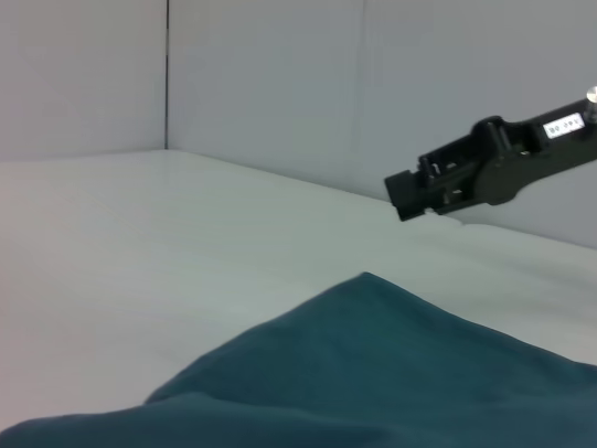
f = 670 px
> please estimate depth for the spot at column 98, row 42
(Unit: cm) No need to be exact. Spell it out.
One hundred six centimetres
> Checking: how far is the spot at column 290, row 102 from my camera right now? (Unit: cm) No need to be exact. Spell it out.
One hundred five centimetres
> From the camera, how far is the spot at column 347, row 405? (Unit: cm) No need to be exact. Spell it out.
Thirty-nine centimetres
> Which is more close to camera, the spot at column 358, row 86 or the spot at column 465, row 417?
The spot at column 465, row 417
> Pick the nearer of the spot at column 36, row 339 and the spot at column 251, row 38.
The spot at column 36, row 339
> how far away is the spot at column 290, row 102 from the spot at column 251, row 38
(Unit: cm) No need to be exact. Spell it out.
Twelve centimetres
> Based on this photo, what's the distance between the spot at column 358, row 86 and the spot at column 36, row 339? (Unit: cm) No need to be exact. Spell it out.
Sixty-five centimetres
